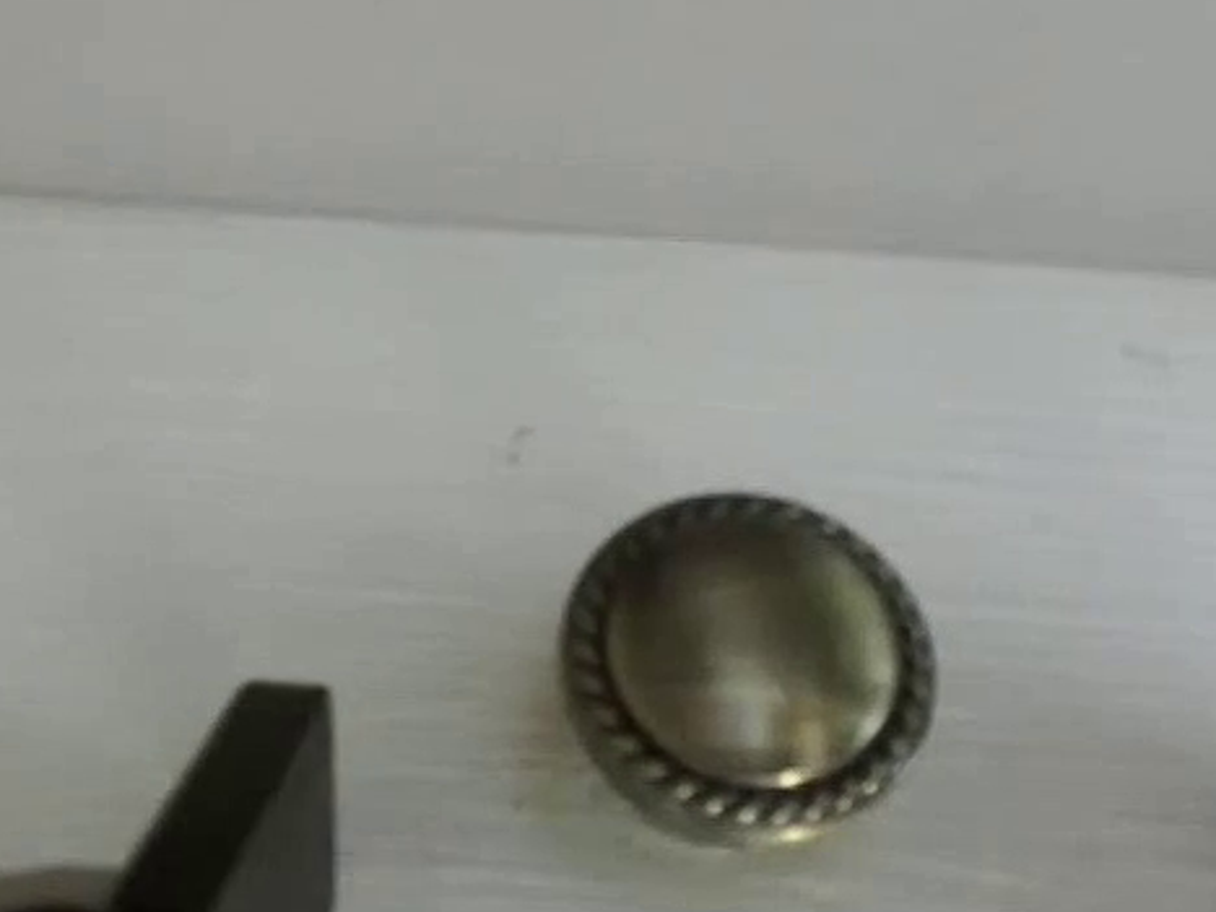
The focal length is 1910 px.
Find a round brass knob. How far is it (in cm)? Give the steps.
Location: (749, 656)
Opposite edges: (559, 667), (934, 667)
Size in pixels = 934 - 559 = 375 px
Actual size ≈ 3.4 cm
Depth = focal length × actual size / size in pixels = 1910 × 3.4 / 375 = 17.3 cm
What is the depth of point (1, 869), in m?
0.180
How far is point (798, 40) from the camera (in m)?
0.233
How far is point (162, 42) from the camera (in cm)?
22.6
